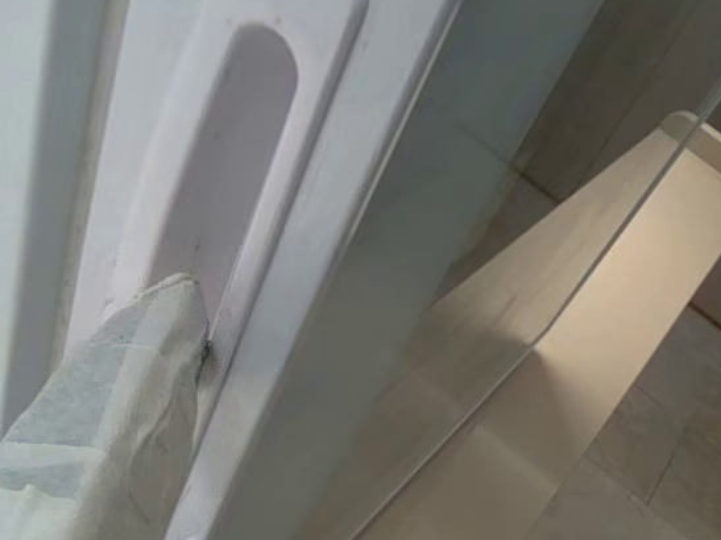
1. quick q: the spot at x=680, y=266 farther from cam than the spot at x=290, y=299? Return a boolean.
true
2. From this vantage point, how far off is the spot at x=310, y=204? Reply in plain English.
That's 11.9 centimetres.
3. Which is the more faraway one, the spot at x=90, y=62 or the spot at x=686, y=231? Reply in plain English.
The more distant is the spot at x=686, y=231.
